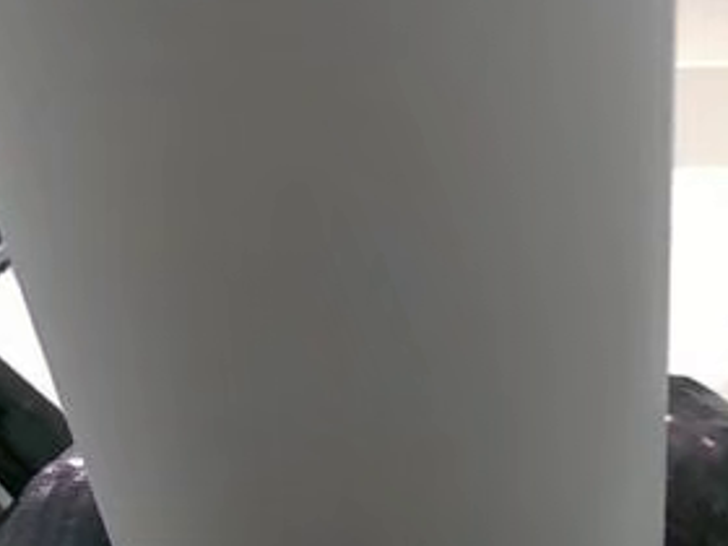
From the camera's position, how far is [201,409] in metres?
0.053

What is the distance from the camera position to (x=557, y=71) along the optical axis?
0.166 feet

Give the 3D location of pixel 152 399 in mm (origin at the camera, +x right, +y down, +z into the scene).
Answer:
(-11, 7, 54)

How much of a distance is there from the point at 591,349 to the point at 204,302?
20mm

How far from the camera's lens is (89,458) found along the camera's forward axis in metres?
0.060

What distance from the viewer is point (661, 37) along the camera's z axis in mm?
55

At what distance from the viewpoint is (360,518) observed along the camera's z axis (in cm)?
5.4

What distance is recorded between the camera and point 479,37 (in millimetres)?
49

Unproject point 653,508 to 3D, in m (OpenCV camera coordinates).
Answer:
(0.017, 0.014, 0.061)

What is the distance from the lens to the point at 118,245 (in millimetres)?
52

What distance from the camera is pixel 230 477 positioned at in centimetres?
5.4

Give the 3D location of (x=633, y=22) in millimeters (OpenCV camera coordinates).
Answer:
(13, -12, 53)

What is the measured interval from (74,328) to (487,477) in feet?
0.076

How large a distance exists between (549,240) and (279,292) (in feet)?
0.044

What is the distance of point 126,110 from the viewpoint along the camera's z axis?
0.163ft
